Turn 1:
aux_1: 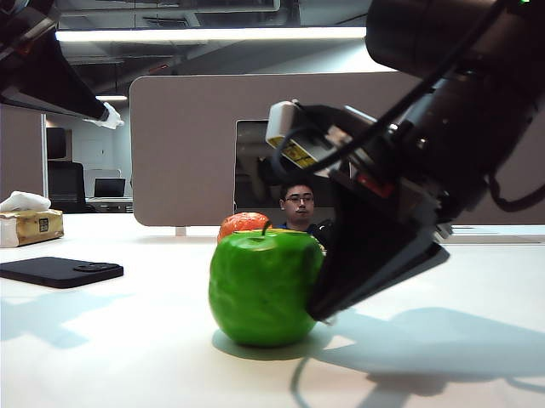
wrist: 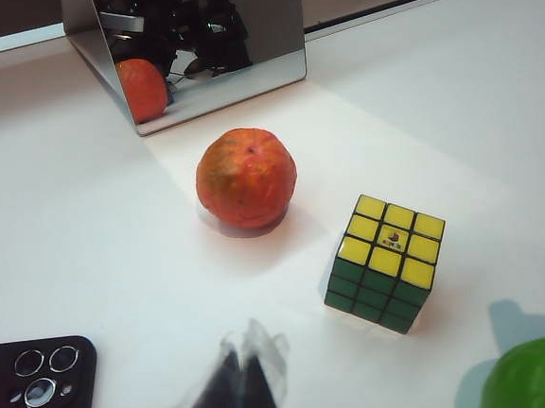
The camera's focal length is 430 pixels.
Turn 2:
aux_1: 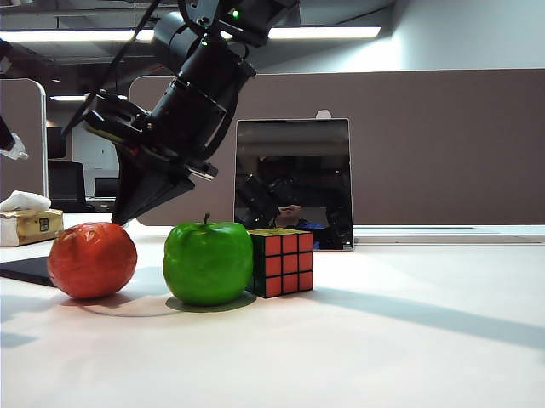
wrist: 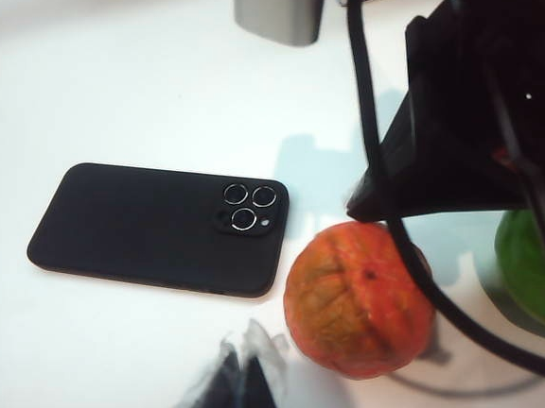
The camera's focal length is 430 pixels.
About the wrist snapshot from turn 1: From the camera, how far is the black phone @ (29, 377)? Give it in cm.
25.1 centimeters
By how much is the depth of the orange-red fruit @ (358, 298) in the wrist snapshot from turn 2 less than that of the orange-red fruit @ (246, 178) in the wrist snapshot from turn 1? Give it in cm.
11.0 centimeters
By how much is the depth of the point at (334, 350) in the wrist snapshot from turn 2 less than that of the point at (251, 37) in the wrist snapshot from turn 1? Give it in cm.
23.4 centimeters
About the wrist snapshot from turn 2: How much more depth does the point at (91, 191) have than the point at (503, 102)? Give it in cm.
18.6 centimeters
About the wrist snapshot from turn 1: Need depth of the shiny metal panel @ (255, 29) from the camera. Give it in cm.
41.7 centimeters
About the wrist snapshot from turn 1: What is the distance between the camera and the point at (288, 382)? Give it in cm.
26.3 centimeters
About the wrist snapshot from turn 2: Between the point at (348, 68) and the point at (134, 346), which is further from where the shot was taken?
the point at (348, 68)
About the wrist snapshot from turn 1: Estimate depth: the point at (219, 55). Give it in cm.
40.8 centimeters
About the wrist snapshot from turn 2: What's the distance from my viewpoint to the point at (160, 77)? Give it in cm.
36.5 centimeters
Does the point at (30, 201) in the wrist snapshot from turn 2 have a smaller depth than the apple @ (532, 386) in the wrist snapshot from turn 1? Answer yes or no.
no
